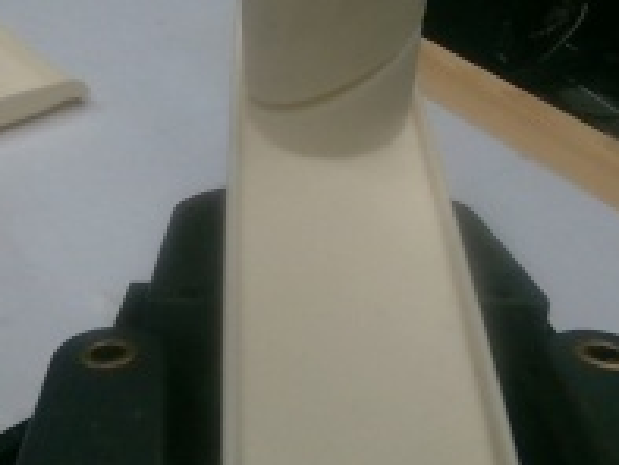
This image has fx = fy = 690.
- Tell me the distance between pixel column 246, row 246 and pixel column 582, row 218. I need it in cm.
- 29 cm
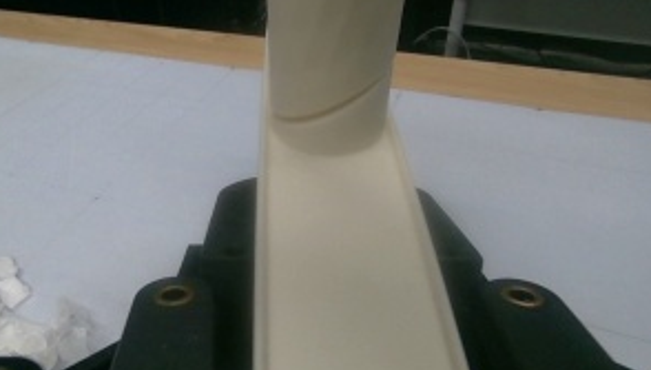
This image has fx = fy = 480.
- Tell me the distance between pixel column 581, row 189 and pixel column 616, row 32. I need it in cm.
- 141 cm
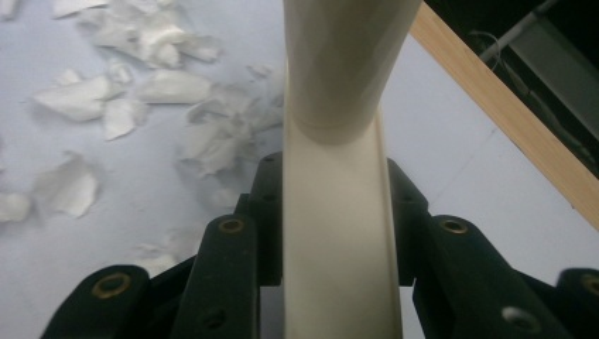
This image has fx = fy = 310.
- Tell me the distance between pixel column 596, row 180 and pixel column 23, row 24. I need it in cm.
- 44 cm
